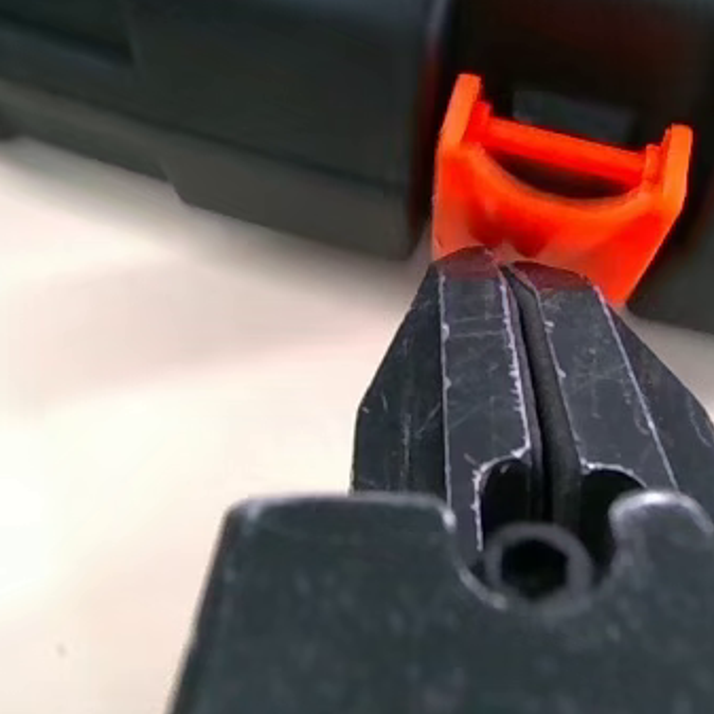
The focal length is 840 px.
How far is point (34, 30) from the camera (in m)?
0.110
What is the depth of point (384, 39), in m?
0.093
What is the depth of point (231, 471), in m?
0.123
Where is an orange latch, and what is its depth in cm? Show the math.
Location: (604, 234)
Edge pixels: (438, 164), (675, 221)
Span in the image = sqrt((675 - 438)**2 + (221 - 164)**2) = 244 px
True span ~ 2.8 cm
Depth = focal length * true span / span in the image = 840 * 2.8 / 244 = 9.6 cm
